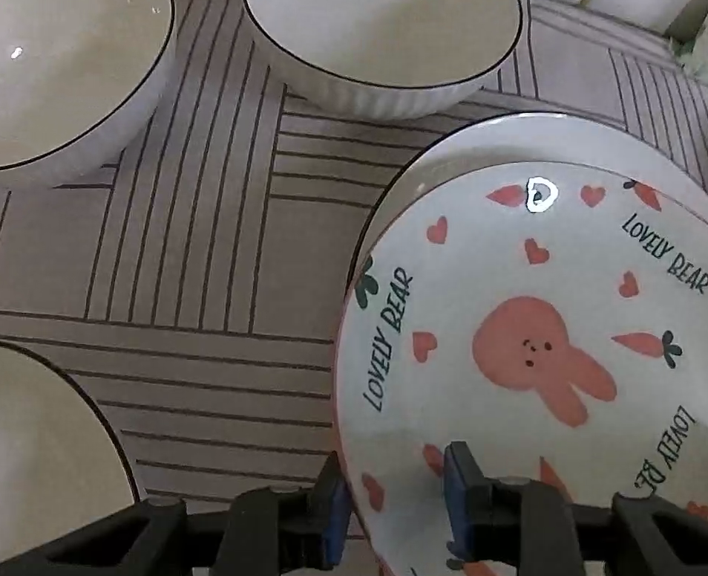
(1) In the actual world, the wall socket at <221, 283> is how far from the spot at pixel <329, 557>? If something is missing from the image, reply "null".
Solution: null
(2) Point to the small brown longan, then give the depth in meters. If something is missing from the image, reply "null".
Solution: null
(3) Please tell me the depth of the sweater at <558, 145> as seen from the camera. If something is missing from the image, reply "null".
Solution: null
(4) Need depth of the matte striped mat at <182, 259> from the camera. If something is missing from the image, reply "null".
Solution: 0.208 m
